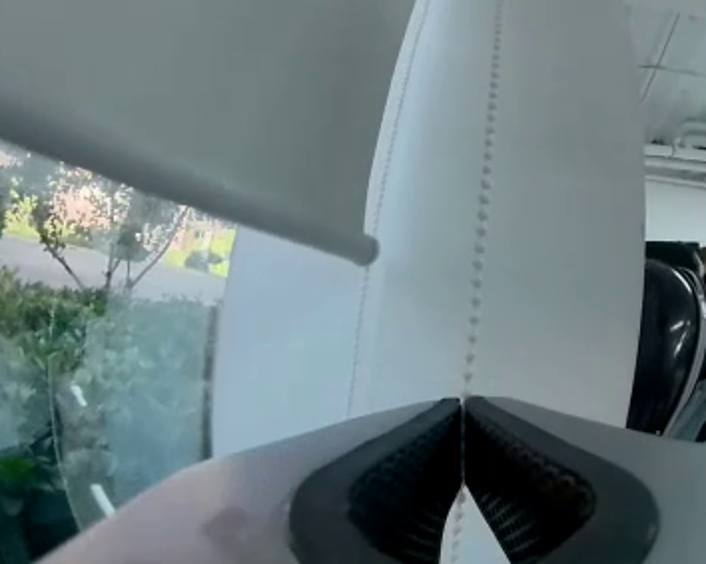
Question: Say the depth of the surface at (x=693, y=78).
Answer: 79.7 cm

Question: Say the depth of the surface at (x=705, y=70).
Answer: 69.3 cm

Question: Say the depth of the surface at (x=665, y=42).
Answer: 73.4 cm

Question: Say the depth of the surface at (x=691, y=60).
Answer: 70.8 cm

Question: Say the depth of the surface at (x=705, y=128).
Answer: 101.3 cm

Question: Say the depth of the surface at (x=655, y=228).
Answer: 154.9 cm

